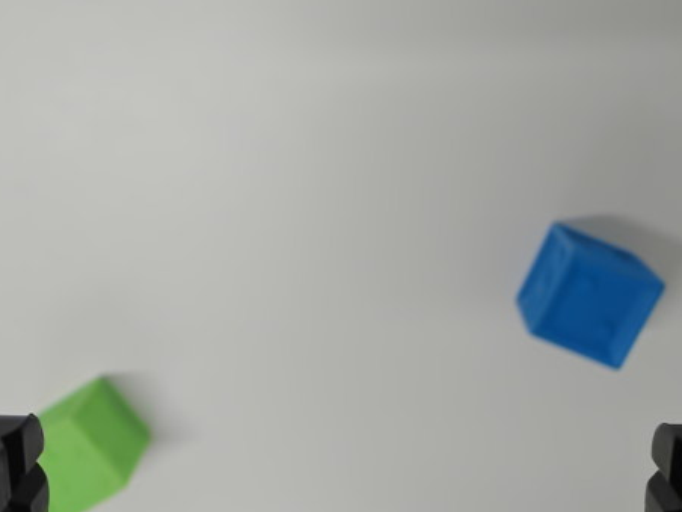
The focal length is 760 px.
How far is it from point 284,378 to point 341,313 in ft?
0.190

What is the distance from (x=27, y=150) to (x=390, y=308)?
0.774ft

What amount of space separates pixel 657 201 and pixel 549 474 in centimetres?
19.0

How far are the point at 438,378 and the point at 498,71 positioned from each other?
19.2cm

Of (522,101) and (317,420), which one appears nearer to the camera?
(522,101)

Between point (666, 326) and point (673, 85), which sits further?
point (666, 326)

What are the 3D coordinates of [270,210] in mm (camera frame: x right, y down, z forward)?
(-42, -27, 460)

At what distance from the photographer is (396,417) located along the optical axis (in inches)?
19.47

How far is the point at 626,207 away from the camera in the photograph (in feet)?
1.463

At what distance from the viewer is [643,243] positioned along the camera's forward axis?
0.452 metres

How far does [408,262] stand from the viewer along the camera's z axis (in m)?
0.464

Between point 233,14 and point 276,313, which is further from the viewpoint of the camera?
point 276,313

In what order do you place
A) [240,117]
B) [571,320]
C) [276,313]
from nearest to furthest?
[571,320] < [240,117] < [276,313]

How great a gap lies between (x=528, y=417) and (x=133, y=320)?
10.16 inches

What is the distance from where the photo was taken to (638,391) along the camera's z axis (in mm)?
480

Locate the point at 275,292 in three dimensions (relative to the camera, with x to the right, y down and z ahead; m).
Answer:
(-0.041, 0.022, 0.475)

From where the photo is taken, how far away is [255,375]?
49.2 cm

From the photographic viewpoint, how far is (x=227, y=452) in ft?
1.671

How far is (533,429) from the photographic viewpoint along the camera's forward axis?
0.491 m

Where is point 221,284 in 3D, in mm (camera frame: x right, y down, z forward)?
(-74, 18, 475)

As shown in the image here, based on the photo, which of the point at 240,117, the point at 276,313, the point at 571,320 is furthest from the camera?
the point at 276,313

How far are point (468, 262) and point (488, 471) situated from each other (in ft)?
0.474

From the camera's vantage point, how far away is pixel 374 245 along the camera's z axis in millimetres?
462
